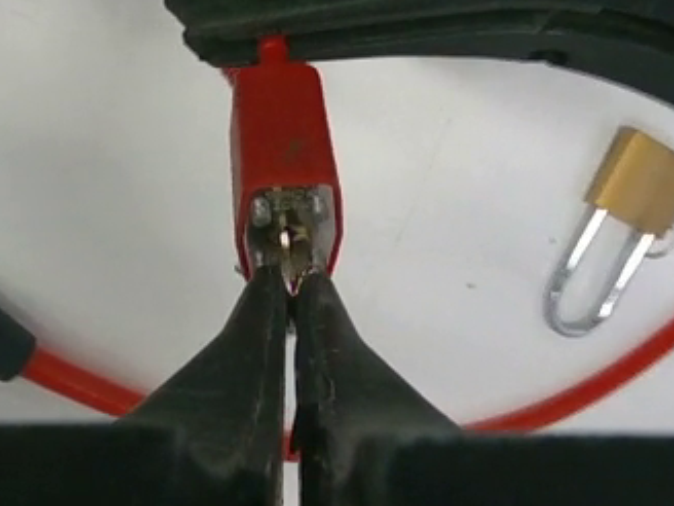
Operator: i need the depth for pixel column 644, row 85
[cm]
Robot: Approx. 18.0 cm.
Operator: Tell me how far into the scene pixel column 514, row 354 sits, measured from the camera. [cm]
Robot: Approx. 44.2 cm.
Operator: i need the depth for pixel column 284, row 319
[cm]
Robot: Approx. 11.9 cm.
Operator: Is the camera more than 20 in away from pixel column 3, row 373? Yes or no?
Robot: No.
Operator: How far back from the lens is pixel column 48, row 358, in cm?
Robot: Approx. 29.8 cm.
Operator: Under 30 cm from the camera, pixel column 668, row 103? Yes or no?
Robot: Yes.
